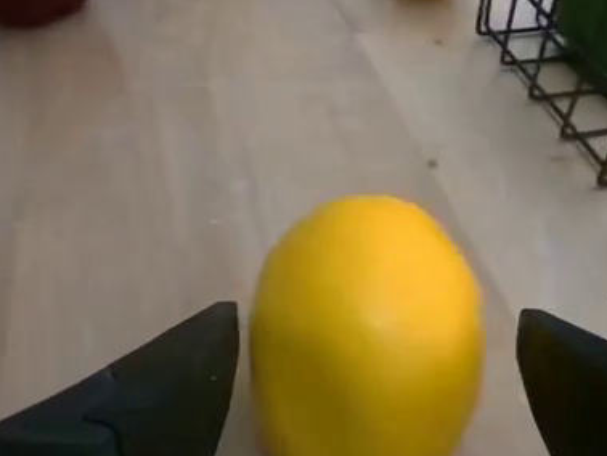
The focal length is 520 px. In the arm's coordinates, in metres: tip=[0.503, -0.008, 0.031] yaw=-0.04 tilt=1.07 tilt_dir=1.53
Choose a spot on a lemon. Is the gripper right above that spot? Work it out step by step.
Lemon: at (366, 323)
Going straight down, the gripper lands at: (385, 326)
Gap right in the image ≈ -0.006 m
Gap up in the image ≈ -0.010 m
Image right, in the arm's axes = (cos(yaw), sin(yaw)) = (cos(-0.04), sin(-0.04)) = (0.999, -0.040)
Image up, in the arm's axes = (-sin(yaw), cos(yaw)) = (0.040, 0.999)
Move = gap right × image right + gap up × image up = -0.006 × (0.999, -0.040) + (-0.010) × (0.040, 0.999) = (-0.006, -0.010) m
New position = tip + move = (0.503, -0.008) + (-0.006, -0.010) = (0.497, -0.018) m
Length of the move = √((-0.006)² + (-0.010)²) = 0.012 m
Lined up (within 0.02 m)? 0.012 < 0.02, so yes
